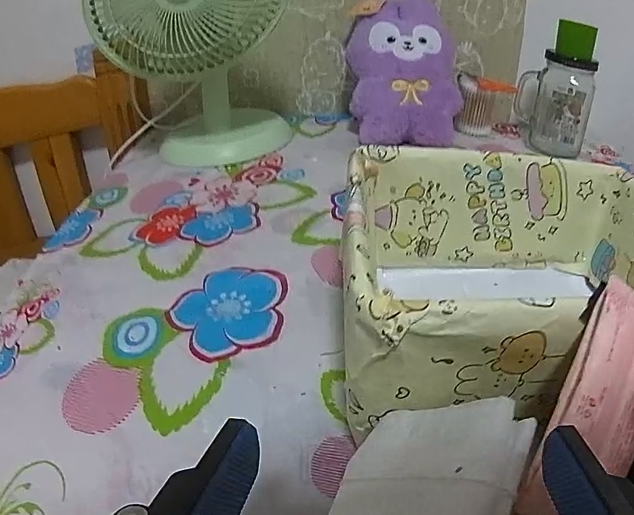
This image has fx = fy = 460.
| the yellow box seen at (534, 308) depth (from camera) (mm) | 145 |
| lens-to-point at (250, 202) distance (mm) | 434 |
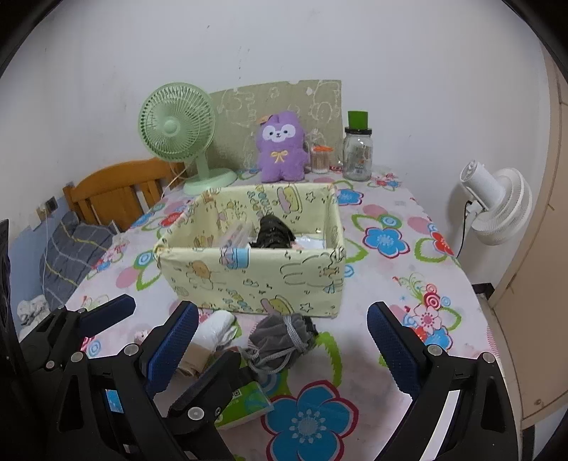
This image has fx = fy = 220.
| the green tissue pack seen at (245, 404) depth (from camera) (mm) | 142 |
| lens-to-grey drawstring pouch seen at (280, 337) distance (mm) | 191 |
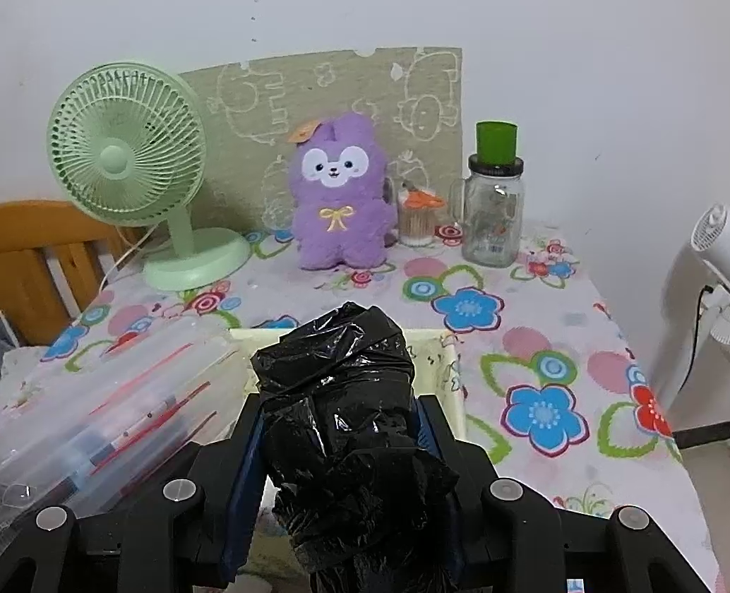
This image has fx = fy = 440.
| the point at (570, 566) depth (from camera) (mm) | 64 |
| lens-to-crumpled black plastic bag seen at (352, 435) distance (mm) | 89 |
